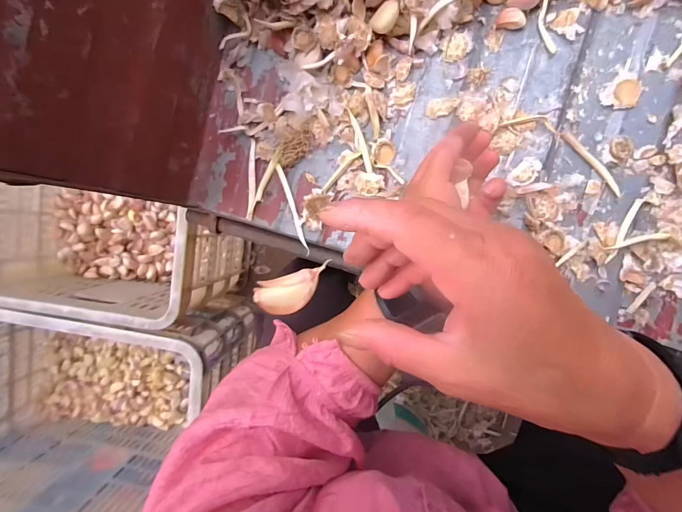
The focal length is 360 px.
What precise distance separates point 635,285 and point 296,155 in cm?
33.8

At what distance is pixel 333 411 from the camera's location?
277 millimetres

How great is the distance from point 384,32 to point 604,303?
0.323 meters

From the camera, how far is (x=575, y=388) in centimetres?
13.1

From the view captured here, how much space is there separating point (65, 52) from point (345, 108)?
0.218m

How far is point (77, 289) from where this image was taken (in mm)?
656

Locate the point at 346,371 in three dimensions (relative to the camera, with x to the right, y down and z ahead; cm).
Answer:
(0.4, 8.5, 26.7)

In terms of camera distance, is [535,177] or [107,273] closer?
[535,177]

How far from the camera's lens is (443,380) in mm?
147

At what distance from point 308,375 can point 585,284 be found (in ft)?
0.874

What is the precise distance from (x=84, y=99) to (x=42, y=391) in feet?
3.094

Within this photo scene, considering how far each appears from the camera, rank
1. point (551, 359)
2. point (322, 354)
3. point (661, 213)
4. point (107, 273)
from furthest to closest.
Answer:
1. point (107, 273)
2. point (661, 213)
3. point (322, 354)
4. point (551, 359)

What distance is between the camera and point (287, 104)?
356 millimetres

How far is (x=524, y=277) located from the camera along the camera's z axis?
5.02 inches

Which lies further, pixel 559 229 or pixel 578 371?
pixel 559 229

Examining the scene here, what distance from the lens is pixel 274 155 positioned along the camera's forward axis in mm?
365

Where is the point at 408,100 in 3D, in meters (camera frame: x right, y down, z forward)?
(0.065, -0.151, 0.350)

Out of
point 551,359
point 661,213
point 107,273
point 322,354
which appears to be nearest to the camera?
point 551,359

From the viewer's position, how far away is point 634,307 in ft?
1.095

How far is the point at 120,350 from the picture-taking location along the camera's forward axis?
2.801ft

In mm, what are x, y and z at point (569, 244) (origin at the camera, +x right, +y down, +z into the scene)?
(213, -10, 337)

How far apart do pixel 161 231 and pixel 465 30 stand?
25.43 inches
